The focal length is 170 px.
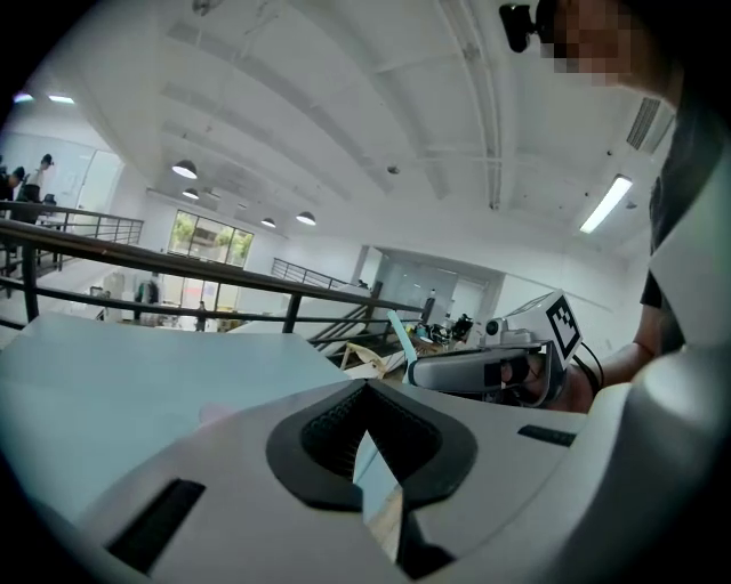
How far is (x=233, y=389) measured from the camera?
1.310 feet

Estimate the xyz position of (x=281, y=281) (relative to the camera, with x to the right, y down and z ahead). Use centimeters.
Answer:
(-46.7, -7.4, 93.2)

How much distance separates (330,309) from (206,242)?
5.91 m

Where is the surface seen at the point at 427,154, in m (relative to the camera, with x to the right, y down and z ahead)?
(1.141, -2.484, 2.468)

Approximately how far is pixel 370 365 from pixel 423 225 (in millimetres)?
3281

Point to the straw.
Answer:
(401, 339)

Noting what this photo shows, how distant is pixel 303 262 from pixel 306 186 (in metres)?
2.84

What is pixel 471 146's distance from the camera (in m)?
1.91

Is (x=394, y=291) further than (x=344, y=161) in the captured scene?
Yes

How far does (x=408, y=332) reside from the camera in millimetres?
2122

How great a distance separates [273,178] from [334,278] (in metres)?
3.58

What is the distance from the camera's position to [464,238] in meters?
3.19

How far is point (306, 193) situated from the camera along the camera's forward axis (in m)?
4.97

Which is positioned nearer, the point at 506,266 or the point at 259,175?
the point at 506,266

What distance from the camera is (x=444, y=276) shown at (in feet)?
15.82

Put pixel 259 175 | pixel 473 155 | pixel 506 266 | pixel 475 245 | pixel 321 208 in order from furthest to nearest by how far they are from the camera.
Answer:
pixel 321 208 → pixel 259 175 → pixel 475 245 → pixel 506 266 → pixel 473 155

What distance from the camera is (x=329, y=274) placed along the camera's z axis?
553.9 centimetres

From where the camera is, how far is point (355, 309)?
13.137ft
